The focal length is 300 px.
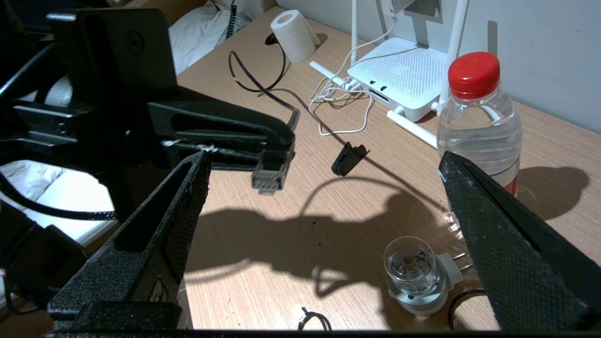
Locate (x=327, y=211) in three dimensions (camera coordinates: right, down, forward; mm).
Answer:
(35, 59, 431)

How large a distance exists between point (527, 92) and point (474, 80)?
272 millimetres

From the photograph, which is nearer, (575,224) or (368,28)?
(575,224)

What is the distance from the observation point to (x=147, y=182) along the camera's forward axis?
0.179 m

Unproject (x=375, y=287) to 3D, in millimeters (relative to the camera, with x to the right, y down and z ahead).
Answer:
(82, 132, 342)

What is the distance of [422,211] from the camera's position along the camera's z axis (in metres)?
0.376

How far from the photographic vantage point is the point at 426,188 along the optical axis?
0.391 meters

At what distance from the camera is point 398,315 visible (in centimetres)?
31.6

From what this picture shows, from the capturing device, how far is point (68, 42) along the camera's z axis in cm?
14.1

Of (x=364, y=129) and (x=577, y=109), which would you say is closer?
(x=577, y=109)

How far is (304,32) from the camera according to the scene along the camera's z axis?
69.7cm

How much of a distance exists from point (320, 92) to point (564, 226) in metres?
0.439

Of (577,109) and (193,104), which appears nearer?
(193,104)

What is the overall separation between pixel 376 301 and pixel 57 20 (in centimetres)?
34.7

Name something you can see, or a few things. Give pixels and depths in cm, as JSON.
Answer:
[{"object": "router", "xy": [398, 77], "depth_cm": 50.9}]

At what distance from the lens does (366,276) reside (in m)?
0.353

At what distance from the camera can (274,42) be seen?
2.789ft

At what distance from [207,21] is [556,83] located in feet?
4.375
